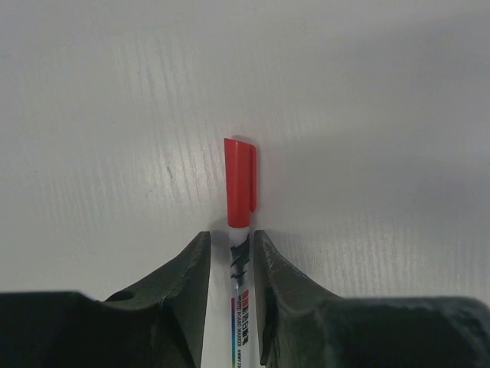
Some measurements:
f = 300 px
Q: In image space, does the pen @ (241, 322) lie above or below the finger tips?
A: below
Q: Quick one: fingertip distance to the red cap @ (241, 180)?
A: around 3.0 cm
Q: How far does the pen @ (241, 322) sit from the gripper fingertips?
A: around 4.4 cm
